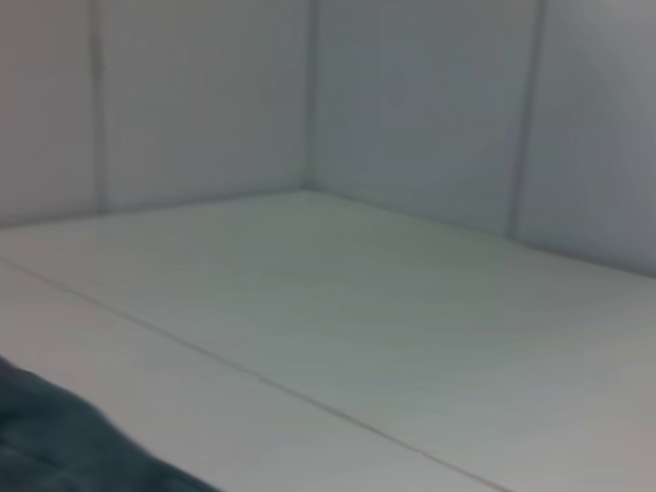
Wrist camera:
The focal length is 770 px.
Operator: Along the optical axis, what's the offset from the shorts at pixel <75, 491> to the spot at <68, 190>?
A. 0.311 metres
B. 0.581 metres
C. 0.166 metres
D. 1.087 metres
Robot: B
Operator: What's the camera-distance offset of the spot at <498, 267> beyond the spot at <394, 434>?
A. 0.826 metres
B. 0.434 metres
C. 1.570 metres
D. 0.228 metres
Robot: B
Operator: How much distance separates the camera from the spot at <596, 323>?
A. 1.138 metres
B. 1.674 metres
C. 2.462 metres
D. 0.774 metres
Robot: D
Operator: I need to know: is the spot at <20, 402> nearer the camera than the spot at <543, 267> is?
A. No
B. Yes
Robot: B
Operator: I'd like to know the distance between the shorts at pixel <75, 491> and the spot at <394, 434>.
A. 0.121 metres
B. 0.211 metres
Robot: B
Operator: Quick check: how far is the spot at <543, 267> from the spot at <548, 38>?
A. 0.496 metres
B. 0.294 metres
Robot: B
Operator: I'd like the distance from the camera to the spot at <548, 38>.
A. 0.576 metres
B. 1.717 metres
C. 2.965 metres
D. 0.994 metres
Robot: D
